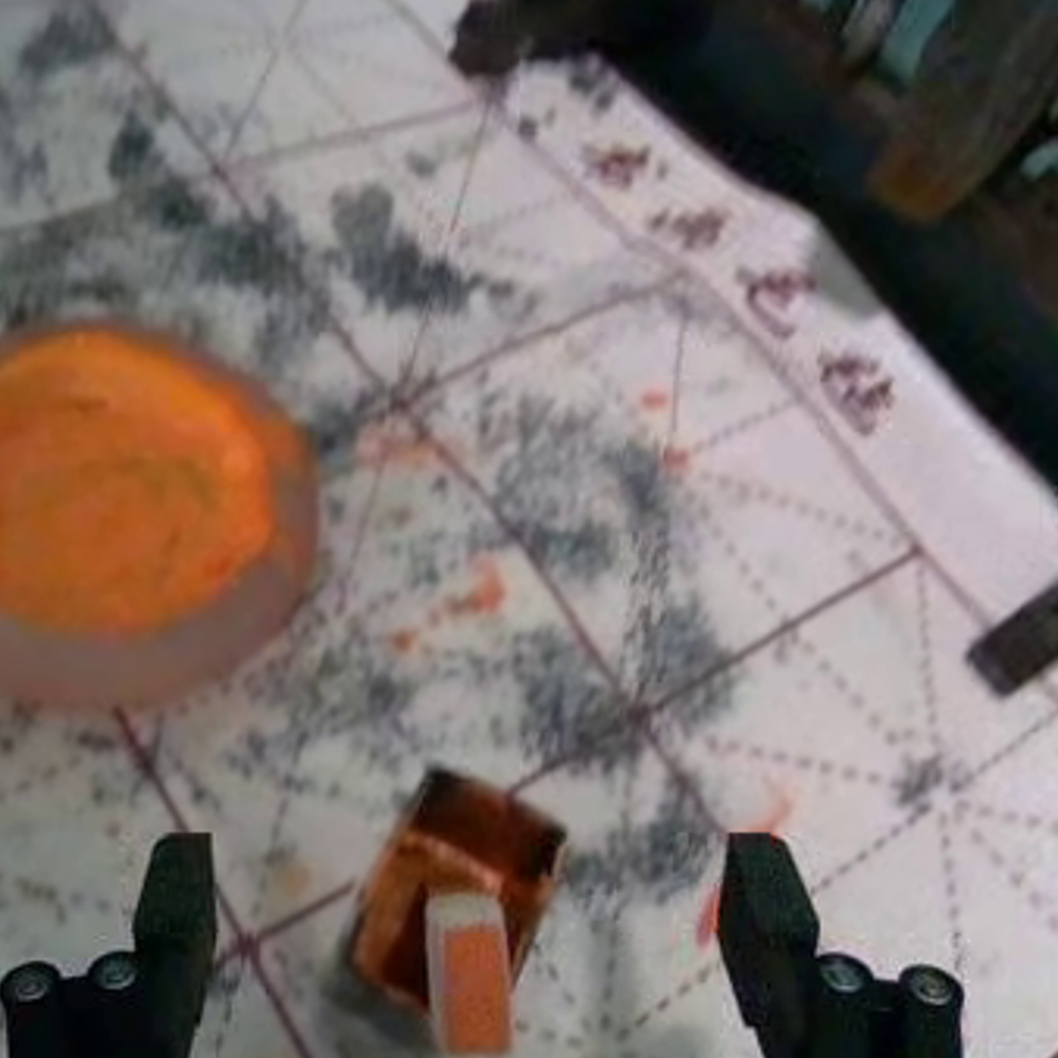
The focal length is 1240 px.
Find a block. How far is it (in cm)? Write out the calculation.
Location: (471, 975)
Endpoints: (466, 892), (472, 1052)
Span in the image = sqrt((472 - 466)**2 + (1052 - 892)**2) = 160 px
True span ~ 2.2 cm
Depth = focal length * true span / span in the image = 1240 * 2.2 / 160 = 17.1 cm
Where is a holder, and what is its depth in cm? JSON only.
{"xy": [486, 831], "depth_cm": 20.8}
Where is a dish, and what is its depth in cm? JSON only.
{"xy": [76, 662], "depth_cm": 24.9}
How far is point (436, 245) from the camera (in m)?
0.356
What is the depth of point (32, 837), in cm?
23.7
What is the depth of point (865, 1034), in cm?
13.4
